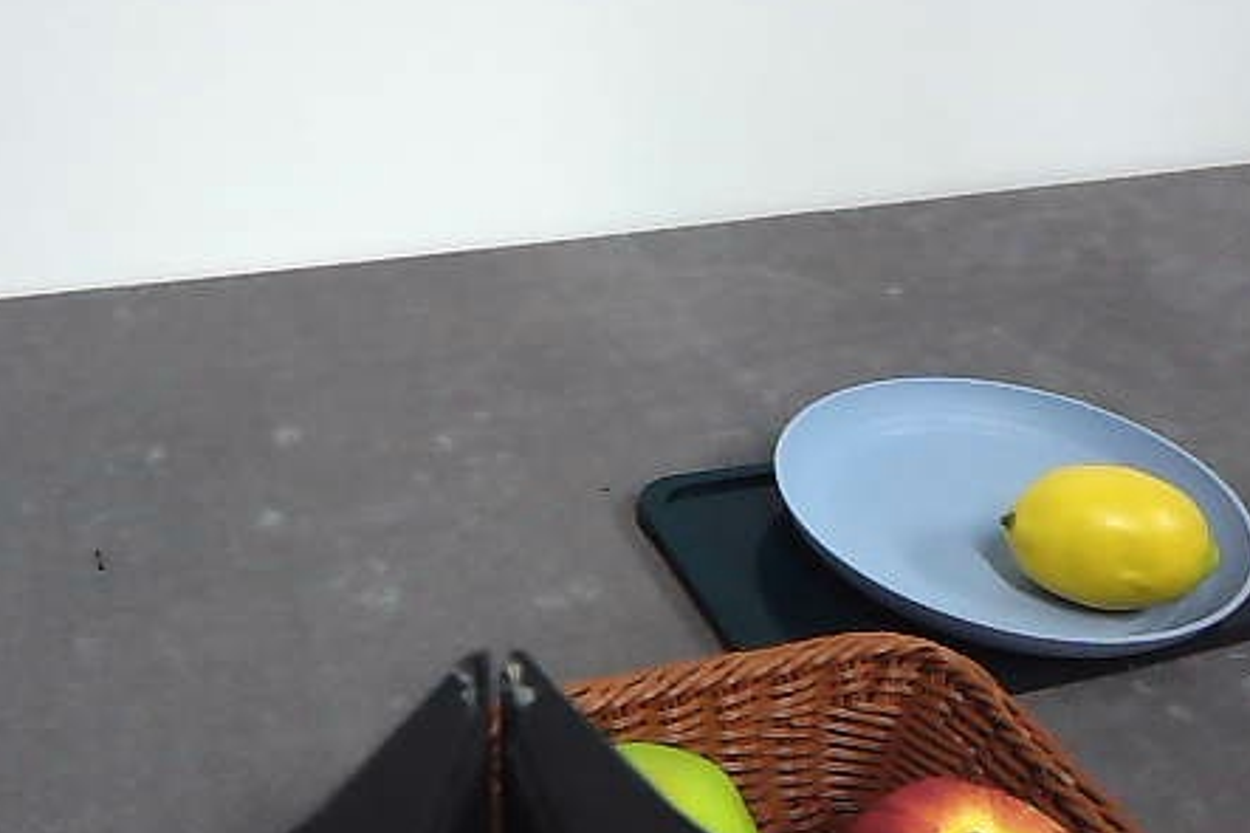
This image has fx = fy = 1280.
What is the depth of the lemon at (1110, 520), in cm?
52.7
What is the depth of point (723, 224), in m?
0.906
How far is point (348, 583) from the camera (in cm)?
56.2
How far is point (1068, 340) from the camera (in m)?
0.766
